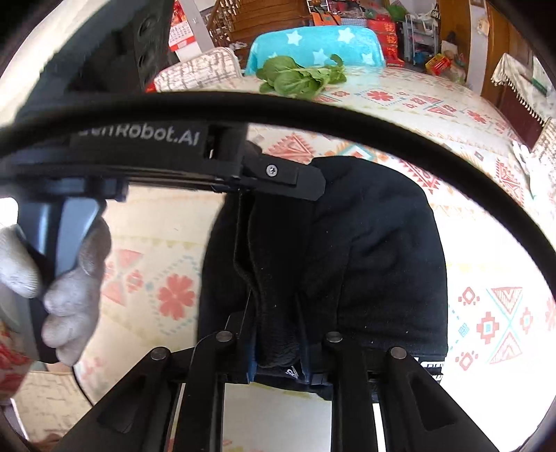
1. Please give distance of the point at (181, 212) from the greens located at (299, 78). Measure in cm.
37.1 cm.
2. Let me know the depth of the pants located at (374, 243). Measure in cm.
14.7 cm.
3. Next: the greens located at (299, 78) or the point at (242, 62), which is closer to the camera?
The greens located at (299, 78).
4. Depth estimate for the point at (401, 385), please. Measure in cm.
4.9 cm.
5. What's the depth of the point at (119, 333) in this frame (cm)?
20.8 cm.
